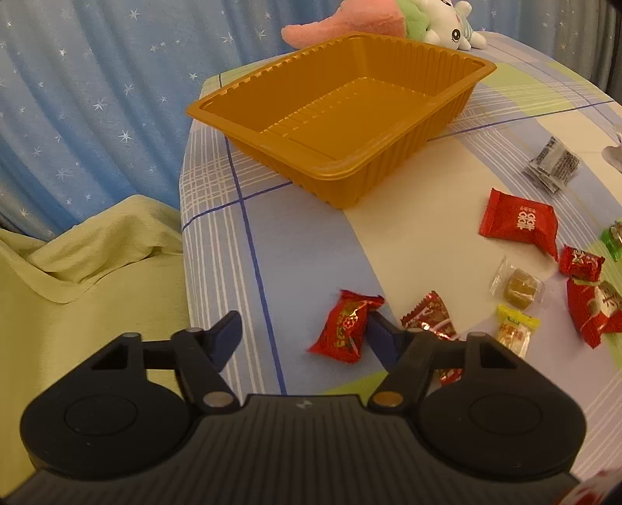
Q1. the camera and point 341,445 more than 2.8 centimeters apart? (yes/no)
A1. yes

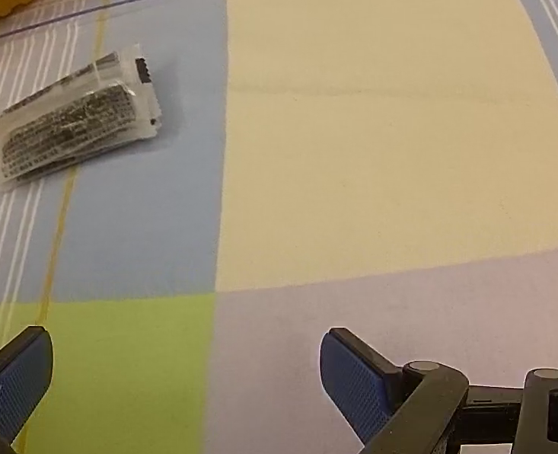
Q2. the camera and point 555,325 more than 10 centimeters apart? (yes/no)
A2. yes

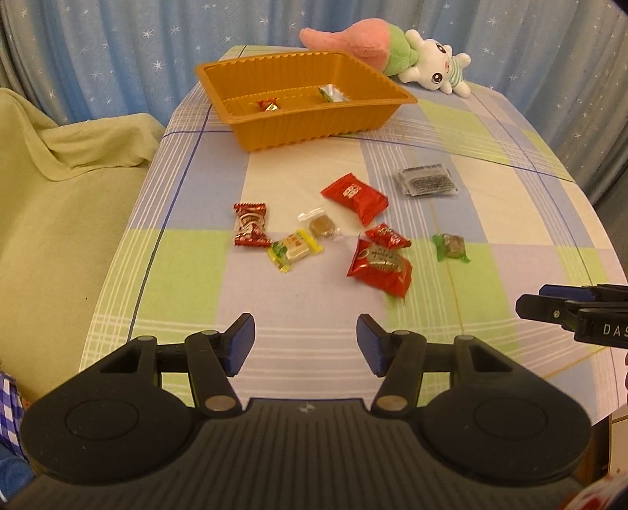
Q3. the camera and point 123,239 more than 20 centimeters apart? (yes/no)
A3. yes

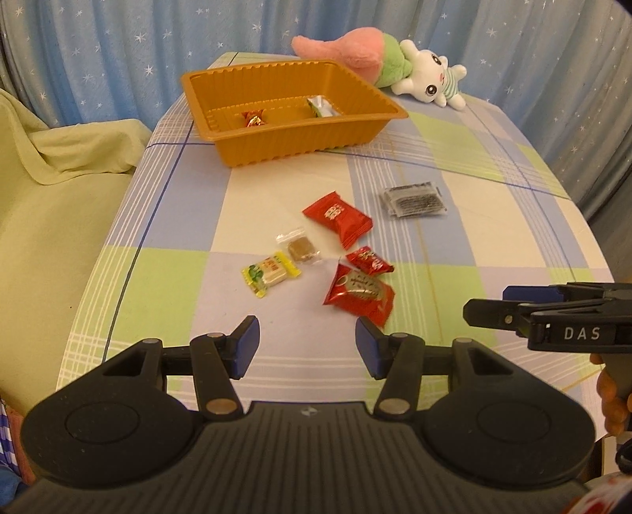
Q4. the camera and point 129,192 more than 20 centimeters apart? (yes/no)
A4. yes

